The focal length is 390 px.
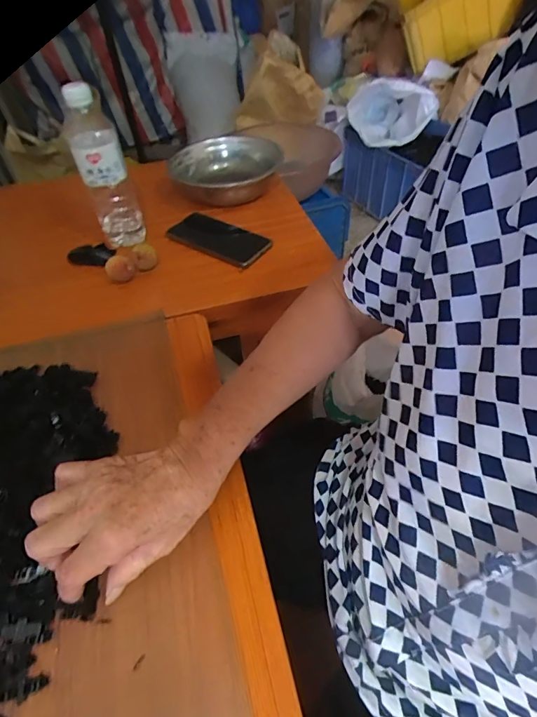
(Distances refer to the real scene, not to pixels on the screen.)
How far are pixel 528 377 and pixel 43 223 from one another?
75.4 centimetres

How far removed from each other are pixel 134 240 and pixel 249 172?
0.301 metres

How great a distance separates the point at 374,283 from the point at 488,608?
0.225 m

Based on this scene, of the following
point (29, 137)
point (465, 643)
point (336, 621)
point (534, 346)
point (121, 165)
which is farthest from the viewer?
point (29, 137)

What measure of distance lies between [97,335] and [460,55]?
2441mm

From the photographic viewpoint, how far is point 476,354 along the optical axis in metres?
0.226

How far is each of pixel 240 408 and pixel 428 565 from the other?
171mm

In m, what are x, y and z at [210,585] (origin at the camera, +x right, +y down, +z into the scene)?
(-0.045, 0.175, 0.305)

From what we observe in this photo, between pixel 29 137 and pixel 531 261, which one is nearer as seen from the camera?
pixel 531 261

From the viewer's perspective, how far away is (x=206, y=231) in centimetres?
65.6

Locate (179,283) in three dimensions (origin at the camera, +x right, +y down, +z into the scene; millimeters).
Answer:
(-125, -105, 556)

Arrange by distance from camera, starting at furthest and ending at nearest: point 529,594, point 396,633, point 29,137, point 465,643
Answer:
point 29,137 > point 396,633 > point 465,643 > point 529,594

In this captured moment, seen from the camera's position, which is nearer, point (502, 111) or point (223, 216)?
point (502, 111)

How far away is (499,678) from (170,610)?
21.8 centimetres

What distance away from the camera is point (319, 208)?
1096 millimetres

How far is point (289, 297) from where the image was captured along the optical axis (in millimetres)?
551

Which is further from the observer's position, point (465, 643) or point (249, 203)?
point (249, 203)

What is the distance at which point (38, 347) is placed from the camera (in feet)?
1.533

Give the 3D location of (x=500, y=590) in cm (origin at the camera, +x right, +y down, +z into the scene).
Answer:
(13.2, 13.1, 22.4)

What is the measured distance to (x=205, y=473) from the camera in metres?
0.293

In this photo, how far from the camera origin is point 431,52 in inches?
79.32

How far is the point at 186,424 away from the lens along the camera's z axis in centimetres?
31.2

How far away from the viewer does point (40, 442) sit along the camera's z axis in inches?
13.94
